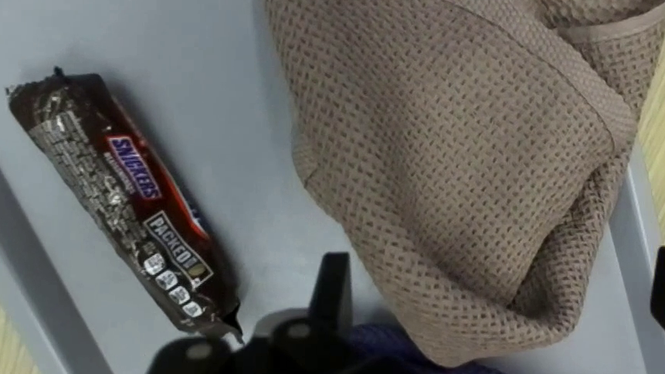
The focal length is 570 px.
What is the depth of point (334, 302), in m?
0.129
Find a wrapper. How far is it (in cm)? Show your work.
Position in the image: (129, 205)
Edge pixels: (102, 229), (171, 176)
Size in the image = √((171 − 102)² + (229 − 176)²) = 87 px
True size ≈ 3.5 cm
Distance from the camera = focal length × true size / size in the image = 570 × 3.5 / 87 = 22.9 cm
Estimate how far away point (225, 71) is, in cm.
25.3
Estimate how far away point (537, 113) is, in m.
0.256
